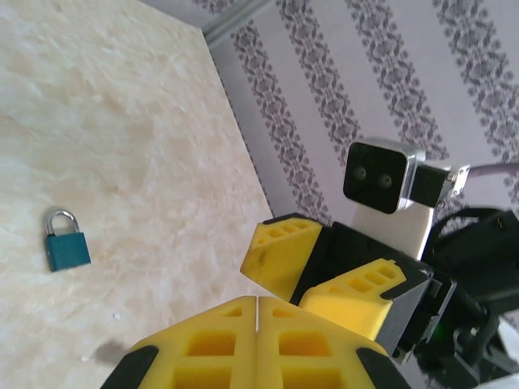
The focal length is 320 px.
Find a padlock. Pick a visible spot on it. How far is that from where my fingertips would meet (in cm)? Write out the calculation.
Where the fingertips would meet: pixel (256, 313), depth ≈ 9.4 cm
Padlock: pixel (67, 250), depth ≈ 31.8 cm
Ahead = object depth - fingertip depth = 31.8 - 9.4 = 22.4 cm
Right of the fingertips ≈ -18.8 cm
Down from the fingertips ≈ 2.0 cm
Straight-line distance = √(ahead² + right² + down²) = √(22.4² + (-18.8)² + 2.0²) = 29.3 cm
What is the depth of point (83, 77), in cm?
41.9
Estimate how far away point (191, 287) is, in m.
0.46
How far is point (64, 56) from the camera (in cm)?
40.6
